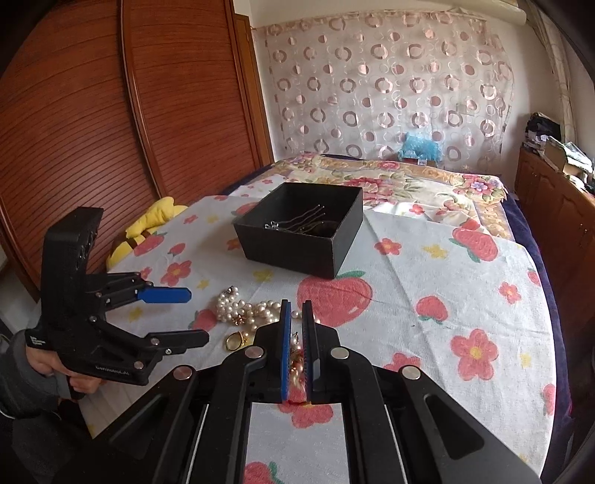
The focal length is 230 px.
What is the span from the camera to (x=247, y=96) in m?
1.159

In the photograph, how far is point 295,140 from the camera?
7.164 ft

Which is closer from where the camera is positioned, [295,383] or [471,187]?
[295,383]

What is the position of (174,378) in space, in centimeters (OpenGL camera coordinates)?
(-4.2, -4.4, -6.2)

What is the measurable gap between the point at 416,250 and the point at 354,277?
9.5 cm

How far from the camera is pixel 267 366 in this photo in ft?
0.252

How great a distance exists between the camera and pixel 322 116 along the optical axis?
189.8 centimetres

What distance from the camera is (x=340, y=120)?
1848 mm

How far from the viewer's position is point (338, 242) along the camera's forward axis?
23.9 centimetres

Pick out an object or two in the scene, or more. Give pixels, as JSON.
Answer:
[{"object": "black box", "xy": [303, 233]}]

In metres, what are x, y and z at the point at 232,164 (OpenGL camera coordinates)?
(-0.371, 0.503, -1.238)

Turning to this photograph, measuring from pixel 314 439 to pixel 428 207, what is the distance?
0.946m

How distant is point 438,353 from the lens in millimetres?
159

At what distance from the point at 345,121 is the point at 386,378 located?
219.5cm

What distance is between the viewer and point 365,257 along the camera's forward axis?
27.4 cm

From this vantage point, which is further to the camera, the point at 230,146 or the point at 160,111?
the point at 230,146

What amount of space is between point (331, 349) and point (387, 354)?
12.3cm

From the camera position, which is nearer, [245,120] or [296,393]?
[296,393]
